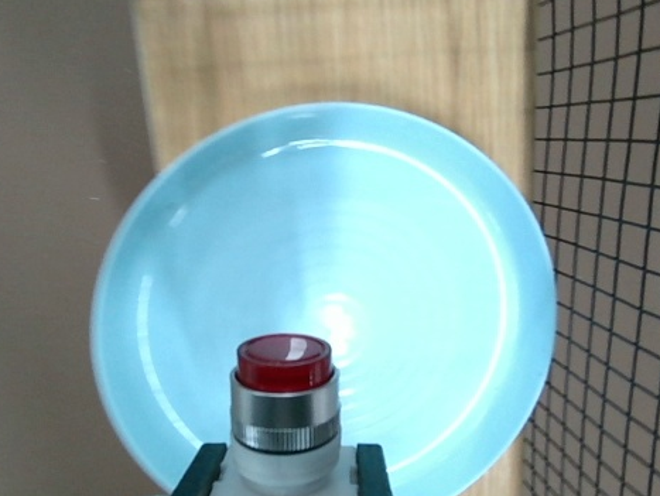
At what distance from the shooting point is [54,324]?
14.72 inches

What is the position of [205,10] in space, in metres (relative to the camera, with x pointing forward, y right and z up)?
(0.202, -0.045, 0.085)

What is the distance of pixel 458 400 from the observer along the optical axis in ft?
0.798

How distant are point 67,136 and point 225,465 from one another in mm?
283

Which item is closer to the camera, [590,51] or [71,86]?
[590,51]

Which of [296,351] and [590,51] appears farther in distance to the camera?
[590,51]

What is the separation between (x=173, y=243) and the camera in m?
0.213

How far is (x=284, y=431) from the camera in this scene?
12.3 centimetres

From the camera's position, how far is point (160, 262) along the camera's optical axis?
8.40 inches

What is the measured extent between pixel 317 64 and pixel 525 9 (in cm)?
8.4

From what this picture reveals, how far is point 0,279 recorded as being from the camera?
363 millimetres

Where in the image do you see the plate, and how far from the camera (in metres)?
(335, 255), 0.226 metres

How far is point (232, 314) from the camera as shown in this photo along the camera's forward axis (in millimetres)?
226

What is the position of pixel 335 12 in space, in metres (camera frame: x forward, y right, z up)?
(0.208, 0.002, 0.087)

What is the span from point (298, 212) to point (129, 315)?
0.257 ft

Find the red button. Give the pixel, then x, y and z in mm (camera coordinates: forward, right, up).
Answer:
[284, 416], at (123, -10, -39)

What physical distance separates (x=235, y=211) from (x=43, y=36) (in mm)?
219

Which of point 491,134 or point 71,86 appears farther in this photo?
point 71,86

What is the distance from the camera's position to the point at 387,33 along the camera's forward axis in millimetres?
213
